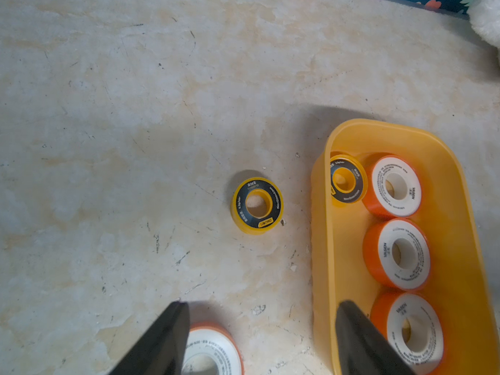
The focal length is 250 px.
fingertips to the orange-rimmed sealing tape spool at (393,194) under 0.1 meters? Write 1 for yes and 0 for no.
Answer:
0
